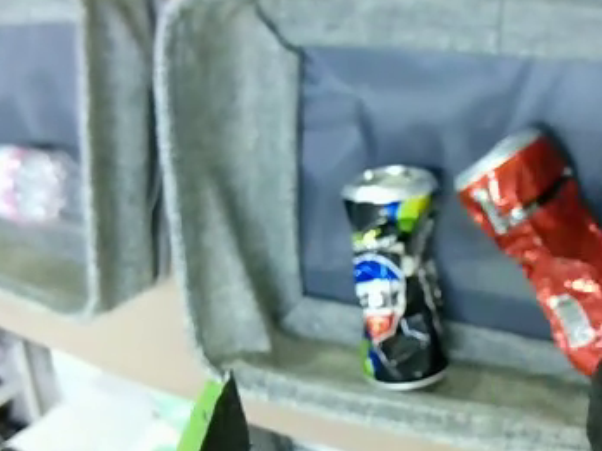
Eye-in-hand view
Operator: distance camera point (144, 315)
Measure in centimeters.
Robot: 48.8 centimeters
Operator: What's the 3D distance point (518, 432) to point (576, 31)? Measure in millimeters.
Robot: 202 millimeters
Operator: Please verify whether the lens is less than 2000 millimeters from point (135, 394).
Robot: yep
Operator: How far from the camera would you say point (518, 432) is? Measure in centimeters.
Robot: 29.2 centimeters
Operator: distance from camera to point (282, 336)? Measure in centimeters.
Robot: 39.8 centimeters
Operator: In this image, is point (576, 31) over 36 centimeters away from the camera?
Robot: nope
